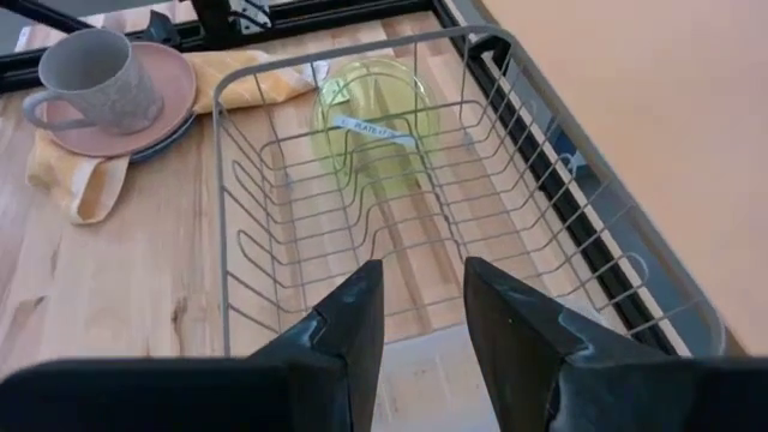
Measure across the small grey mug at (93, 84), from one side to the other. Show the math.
True span ≈ 12.1 cm
Opposite edges: (91, 126), (97, 29)
Span in pixels = √((97 - 91)² + (126 - 29)²) = 97 px
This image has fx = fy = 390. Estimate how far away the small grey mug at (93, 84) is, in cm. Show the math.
Depth = focal length × true span / span in pixels = 390 × 12.1 / 97 = 48.6 cm
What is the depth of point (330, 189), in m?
0.49
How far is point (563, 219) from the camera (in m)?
0.45
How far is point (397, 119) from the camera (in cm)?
54.4
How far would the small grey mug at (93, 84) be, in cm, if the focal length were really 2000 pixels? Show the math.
Depth = focal length × true span / span in pixels = 2000 × 12.1 / 97 = 249.5 cm
